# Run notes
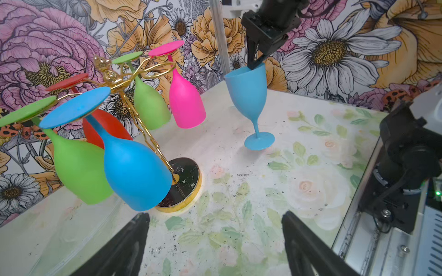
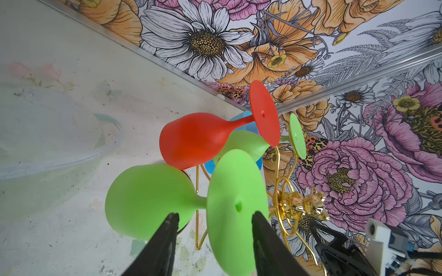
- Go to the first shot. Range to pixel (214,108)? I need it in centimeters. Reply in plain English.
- Depth: 71.2 cm.
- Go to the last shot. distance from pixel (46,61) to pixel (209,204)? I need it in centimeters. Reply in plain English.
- About 39.7 cm apart.
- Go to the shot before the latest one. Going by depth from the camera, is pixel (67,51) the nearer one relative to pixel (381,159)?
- no
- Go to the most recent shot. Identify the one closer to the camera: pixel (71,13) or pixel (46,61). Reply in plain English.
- Pixel (46,61) is in front.
